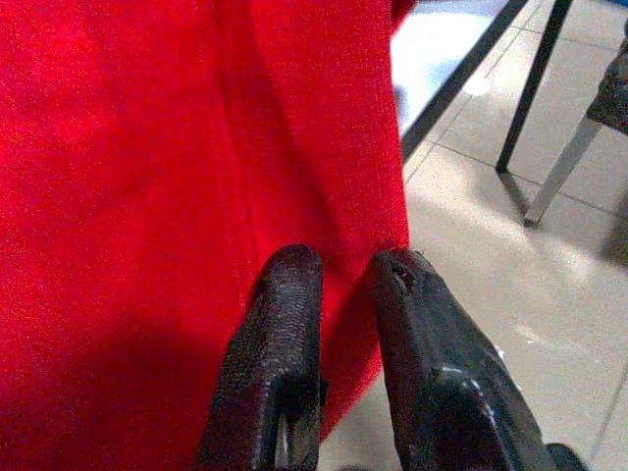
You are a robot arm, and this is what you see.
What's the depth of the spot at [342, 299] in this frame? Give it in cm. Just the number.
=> 10.0
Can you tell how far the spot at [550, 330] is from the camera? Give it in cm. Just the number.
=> 80.1
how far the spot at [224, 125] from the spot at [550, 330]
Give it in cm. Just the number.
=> 88.0
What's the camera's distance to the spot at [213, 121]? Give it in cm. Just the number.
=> 11.2
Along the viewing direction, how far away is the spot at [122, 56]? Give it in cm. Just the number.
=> 9.5
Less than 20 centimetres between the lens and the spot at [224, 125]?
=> Yep
